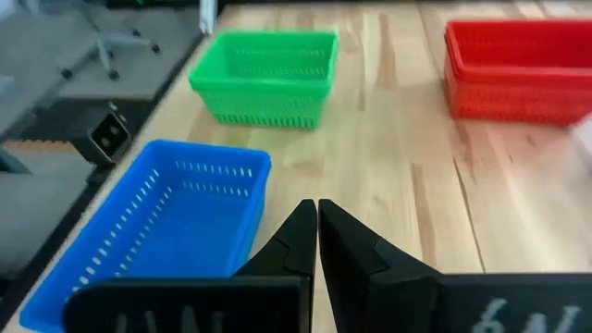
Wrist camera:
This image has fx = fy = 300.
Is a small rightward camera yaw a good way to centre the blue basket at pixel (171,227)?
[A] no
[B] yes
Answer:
[A] no
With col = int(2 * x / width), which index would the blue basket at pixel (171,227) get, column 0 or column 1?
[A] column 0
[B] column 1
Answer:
[A] column 0
